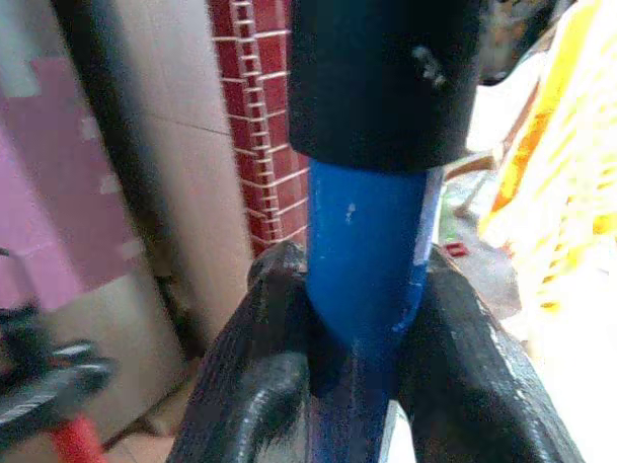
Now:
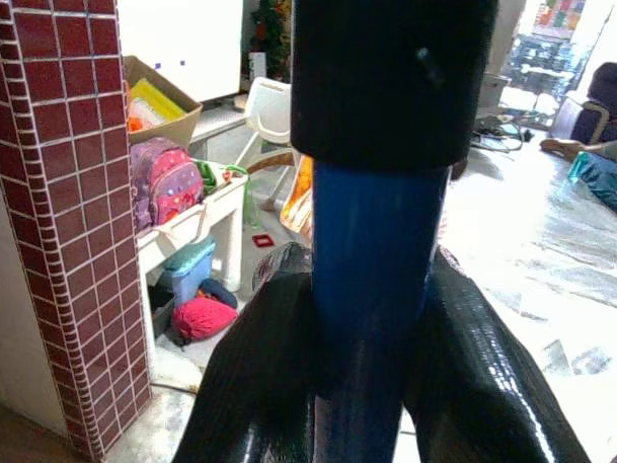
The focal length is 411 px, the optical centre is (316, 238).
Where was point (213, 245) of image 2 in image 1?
hidden
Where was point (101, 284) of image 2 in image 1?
hidden
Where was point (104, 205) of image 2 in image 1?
hidden
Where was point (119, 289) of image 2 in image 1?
hidden
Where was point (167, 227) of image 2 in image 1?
hidden
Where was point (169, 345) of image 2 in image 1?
hidden
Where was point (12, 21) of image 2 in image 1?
[263, 87]
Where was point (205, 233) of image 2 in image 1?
hidden
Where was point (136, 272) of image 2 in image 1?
hidden
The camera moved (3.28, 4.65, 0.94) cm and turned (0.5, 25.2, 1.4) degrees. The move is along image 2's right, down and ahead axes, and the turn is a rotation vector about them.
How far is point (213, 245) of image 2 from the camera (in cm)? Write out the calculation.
Match in image 1: hidden, so can't triangulate
Depth by eye ≈ 128.3 cm
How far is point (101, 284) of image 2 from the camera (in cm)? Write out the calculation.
Match in image 1: hidden, so can't triangulate
Depth by eye ≈ 70.0 cm
